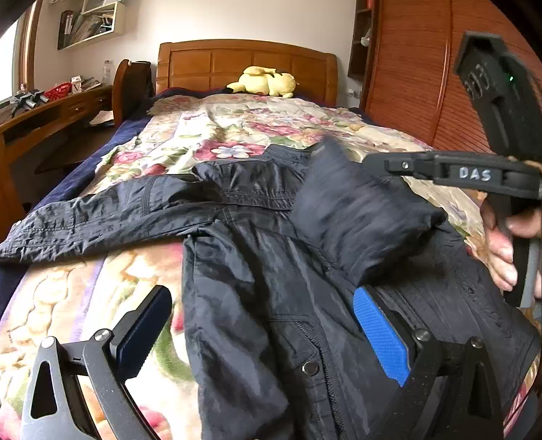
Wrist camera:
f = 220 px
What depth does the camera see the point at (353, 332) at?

19 cm

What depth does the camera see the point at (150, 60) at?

119 cm

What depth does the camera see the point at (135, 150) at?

56 cm

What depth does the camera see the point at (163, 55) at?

117 cm

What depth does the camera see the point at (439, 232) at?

35 cm

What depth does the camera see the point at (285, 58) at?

142 cm

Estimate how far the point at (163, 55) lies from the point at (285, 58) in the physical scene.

93 cm

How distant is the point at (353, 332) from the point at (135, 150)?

69 cm

